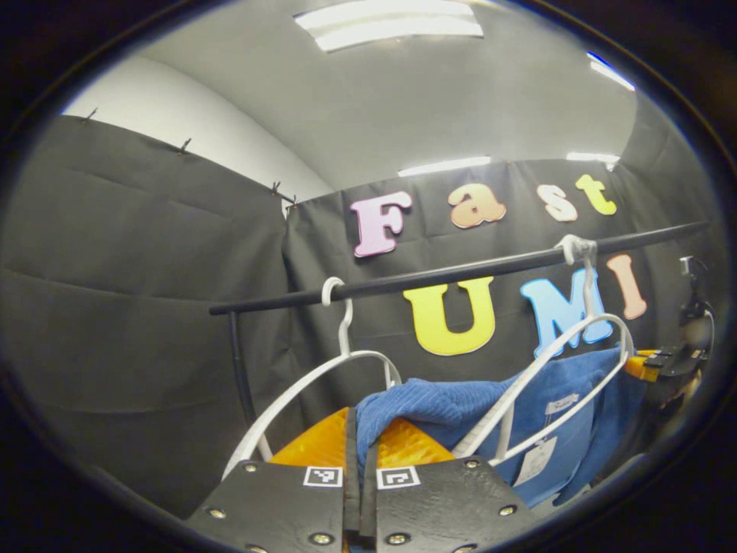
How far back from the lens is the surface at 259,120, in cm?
approx. 154.2 cm
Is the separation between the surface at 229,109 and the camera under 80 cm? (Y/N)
N
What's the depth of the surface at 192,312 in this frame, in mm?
approx. 655 mm
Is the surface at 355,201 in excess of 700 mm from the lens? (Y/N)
Y
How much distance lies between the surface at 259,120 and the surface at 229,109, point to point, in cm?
approx. 40.1 cm
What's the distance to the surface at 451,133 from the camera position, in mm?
approx. 1927 mm
